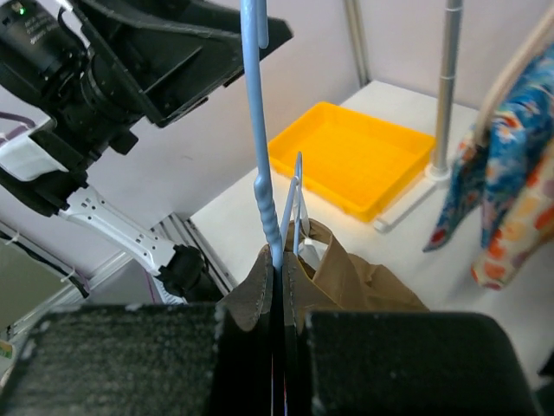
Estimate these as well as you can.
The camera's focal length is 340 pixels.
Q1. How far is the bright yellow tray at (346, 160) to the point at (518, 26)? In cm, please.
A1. Roughly 42.5 cm.

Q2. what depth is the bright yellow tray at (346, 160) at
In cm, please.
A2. Roughly 85.0 cm.

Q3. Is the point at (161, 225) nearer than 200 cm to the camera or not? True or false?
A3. True.

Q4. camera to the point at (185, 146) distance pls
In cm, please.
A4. Roughly 87.2 cm.

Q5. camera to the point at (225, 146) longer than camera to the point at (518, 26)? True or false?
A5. True.

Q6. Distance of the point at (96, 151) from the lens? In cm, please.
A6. Roughly 34.0 cm.

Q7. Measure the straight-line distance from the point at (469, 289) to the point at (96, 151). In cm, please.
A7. Roughly 58.3 cm.

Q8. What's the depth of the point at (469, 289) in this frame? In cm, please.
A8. Roughly 56.2 cm.

